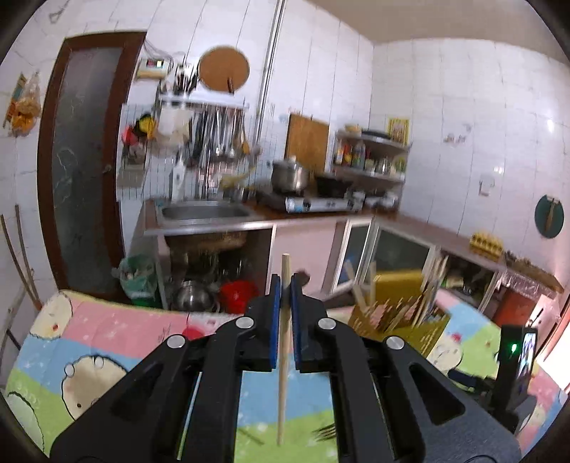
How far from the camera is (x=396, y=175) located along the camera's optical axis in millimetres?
1848

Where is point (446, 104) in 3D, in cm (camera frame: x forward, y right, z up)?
(139.5, 150.8, 114.6)

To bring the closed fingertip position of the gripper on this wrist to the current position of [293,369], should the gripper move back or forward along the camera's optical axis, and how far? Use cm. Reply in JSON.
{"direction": "forward", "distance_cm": 16.0}

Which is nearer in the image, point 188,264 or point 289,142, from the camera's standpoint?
point 188,264

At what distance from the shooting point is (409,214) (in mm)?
1910

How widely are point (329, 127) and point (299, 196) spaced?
94.6 centimetres

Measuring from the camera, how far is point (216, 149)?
1.252 metres

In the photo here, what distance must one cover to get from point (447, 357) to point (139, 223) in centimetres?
159.3

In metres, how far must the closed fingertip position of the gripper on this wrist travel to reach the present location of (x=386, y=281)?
0.224

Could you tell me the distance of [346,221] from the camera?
145.0cm

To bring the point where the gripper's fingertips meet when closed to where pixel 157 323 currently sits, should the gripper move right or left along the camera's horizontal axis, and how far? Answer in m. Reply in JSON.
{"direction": "left", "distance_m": 0.231}

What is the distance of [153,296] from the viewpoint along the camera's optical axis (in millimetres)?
954

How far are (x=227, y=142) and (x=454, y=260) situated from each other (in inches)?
75.77

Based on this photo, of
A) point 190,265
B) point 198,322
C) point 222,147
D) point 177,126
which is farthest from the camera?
point 190,265

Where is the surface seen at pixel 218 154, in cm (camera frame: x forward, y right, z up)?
(127.3, -41.2, 45.2)

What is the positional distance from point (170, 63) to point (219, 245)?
1166mm

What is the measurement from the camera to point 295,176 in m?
1.314

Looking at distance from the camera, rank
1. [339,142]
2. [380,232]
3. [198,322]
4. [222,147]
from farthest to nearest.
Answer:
[339,142] > [380,232] > [222,147] > [198,322]

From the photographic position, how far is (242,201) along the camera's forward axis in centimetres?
142.2

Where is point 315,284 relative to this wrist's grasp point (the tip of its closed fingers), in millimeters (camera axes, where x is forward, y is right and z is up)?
(1448, 225, -385)

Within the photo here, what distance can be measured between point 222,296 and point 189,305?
215 mm

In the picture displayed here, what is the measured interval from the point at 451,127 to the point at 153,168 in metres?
2.403

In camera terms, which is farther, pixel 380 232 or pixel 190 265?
pixel 380 232

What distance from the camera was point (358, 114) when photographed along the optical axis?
2.031 m

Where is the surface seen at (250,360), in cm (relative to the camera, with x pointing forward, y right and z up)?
(6.2, -1.1, -4.4)

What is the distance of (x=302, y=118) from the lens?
1644 millimetres

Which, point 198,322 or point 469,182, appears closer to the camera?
point 198,322
